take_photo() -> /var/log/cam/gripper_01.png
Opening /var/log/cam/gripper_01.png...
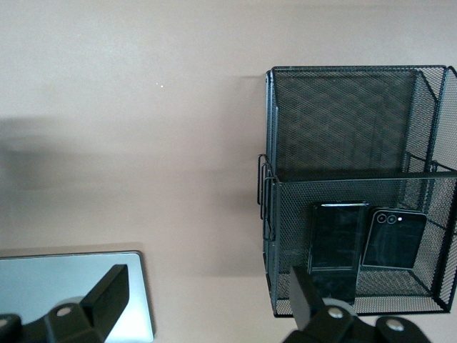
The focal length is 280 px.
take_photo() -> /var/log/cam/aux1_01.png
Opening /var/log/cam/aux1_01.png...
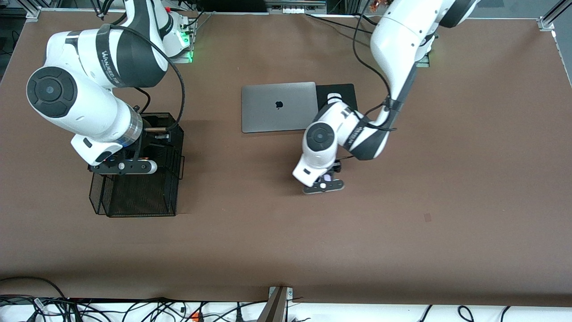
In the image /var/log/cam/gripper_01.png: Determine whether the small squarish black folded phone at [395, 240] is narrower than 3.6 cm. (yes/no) no
